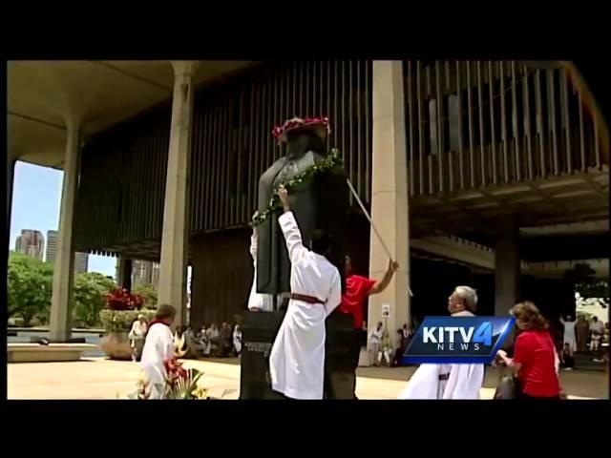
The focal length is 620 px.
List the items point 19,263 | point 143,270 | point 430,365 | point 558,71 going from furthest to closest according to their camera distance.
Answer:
point 143,270 > point 19,263 > point 558,71 > point 430,365

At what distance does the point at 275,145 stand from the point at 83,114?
1008cm

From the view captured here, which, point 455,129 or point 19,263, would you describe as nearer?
point 455,129

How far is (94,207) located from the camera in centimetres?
2747

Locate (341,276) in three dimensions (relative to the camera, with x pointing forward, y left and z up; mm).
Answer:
(4277, -246, -325)

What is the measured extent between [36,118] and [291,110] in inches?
494

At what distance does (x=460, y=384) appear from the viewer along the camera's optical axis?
3.69 meters

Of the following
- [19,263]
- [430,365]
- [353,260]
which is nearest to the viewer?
[430,365]

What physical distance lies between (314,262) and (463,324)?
98 centimetres

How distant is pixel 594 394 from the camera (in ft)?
26.3

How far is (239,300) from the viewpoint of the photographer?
21078mm

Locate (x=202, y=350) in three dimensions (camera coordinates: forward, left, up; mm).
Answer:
(18172, 2995, -3552)

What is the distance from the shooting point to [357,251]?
707 inches

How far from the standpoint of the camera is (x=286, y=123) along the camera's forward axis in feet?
14.8

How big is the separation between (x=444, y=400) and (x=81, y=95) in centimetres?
2256

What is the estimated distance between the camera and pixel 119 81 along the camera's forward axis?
71.9 ft

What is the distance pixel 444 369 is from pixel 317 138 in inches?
72.2

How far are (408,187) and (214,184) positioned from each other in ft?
25.6

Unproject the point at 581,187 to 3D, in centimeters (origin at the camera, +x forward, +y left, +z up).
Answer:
(1501, -666, 100)

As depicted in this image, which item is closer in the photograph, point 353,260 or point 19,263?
point 353,260

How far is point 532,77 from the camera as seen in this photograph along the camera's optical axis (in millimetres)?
13914

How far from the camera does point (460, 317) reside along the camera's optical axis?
3.76 metres

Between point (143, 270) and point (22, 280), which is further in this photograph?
point (143, 270)
